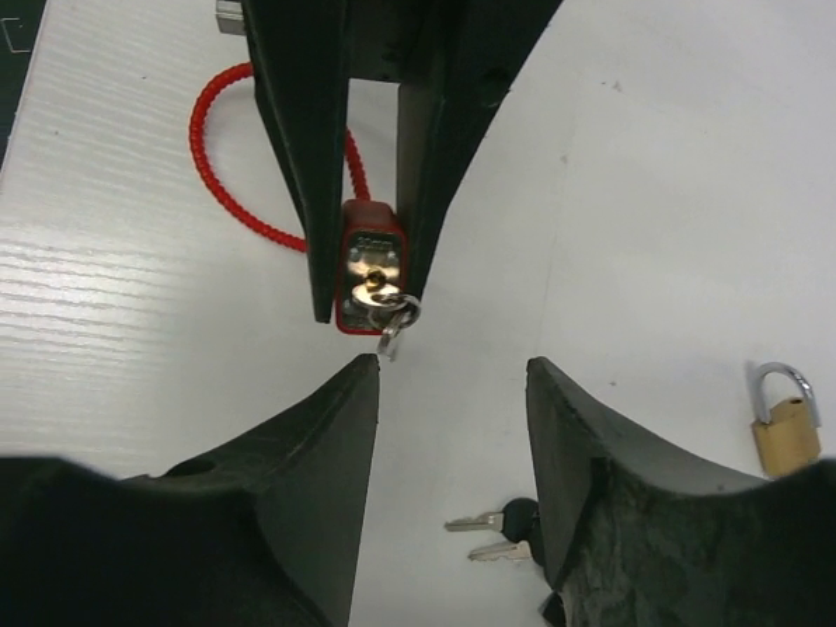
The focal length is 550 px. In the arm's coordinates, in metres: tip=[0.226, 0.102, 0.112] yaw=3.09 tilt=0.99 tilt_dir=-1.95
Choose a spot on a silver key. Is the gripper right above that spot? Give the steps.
Silver key: at (512, 551)
Spot straight below the gripper: (347, 351)
Gap right in the image ≈ 0.083 m
Gap up in the image ≈ -0.104 m
Image right, in the arm's axes = (cos(yaw), sin(yaw)) = (cos(3.09), sin(3.09)) = (-0.999, 0.052)
Image up, in the arm's axes = (-sin(yaw), cos(yaw)) = (-0.052, -0.999)
Move = gap right * image right + gap up * image up = 0.083 * (-0.999, 0.052) + (-0.104) * (-0.052, -0.999) = (-0.078, 0.108) m
New position = tip + move = (0.226, 0.102) + (-0.078, 0.108) = (0.148, 0.210) m
Length of the move = sqrt((-0.078)^2 + 0.108^2) = 0.133 m
Lined up (within 0.02 m)? 0.133 >= 0.02, so no
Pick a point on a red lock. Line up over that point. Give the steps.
Red lock: at (372, 254)
Spot straight below the gripper: (347, 351)
Gap right in the image ≈ -0.019 m (measured in the arm's xy plane; from this camera angle, the point appears right of the landing spot)
Gap up in the image ≈ 0.032 m
Image right, in the arm's axes = (cos(yaw), sin(yaw)) = (cos(3.09), sin(3.09)) = (-0.999, 0.052)
Image up, in the arm's axes = (-sin(yaw), cos(yaw)) = (-0.052, -0.999)
Move = gap right * image right + gap up * image up = -0.019 * (-0.999, 0.052) + 0.032 * (-0.052, -0.999) = (0.017, -0.033) m
New position = tip + move = (0.226, 0.102) + (0.017, -0.033) = (0.243, 0.069) m
Length of the move = sqrt(0.017^2 + (-0.033)^2) = 0.037 m
Lined up before moving (within 0.02 m)? 0.037 >= 0.02, so no
